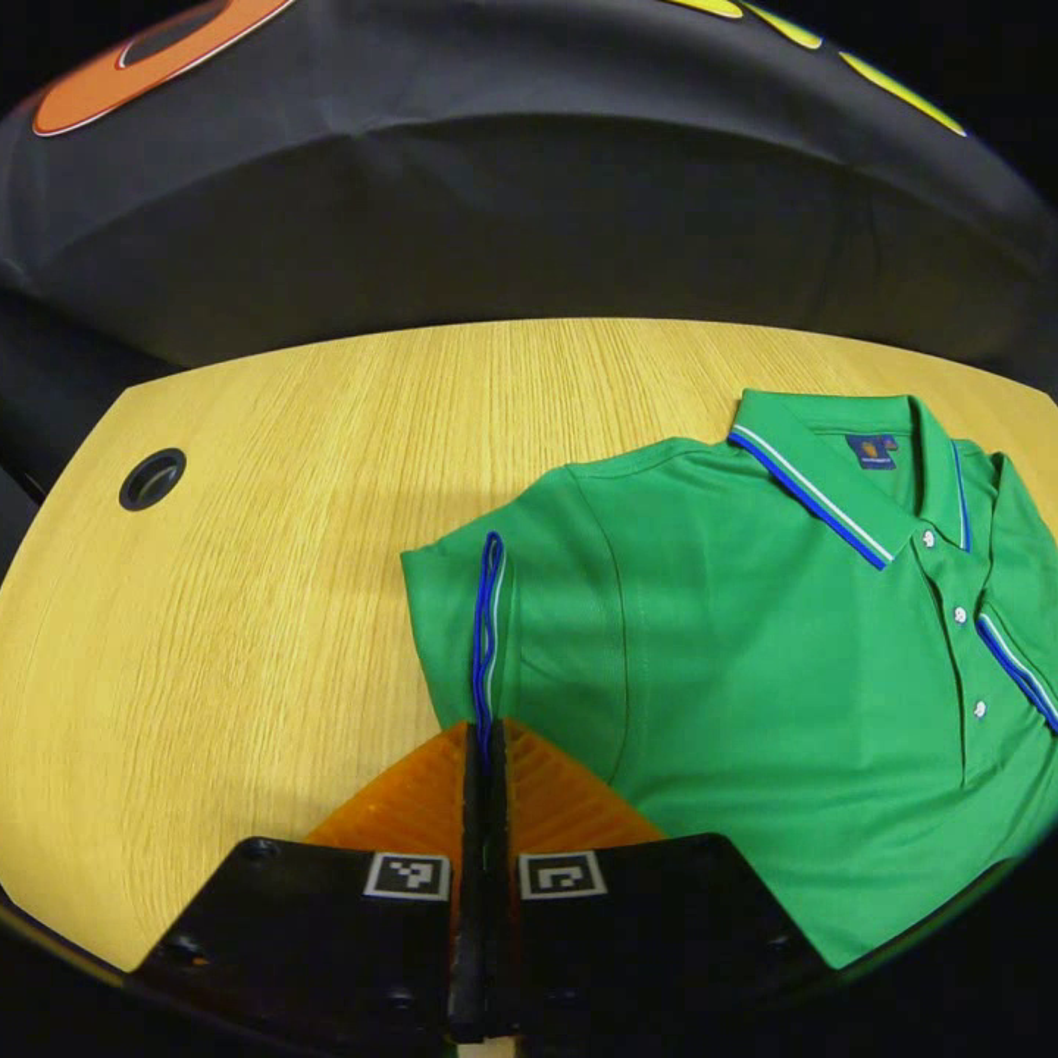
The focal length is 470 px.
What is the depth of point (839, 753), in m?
0.115
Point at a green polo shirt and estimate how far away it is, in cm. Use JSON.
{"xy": [761, 614], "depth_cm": 15.5}
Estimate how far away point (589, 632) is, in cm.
16.1
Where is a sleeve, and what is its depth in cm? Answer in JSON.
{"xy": [559, 670], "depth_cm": 15.4}
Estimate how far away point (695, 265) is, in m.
0.237
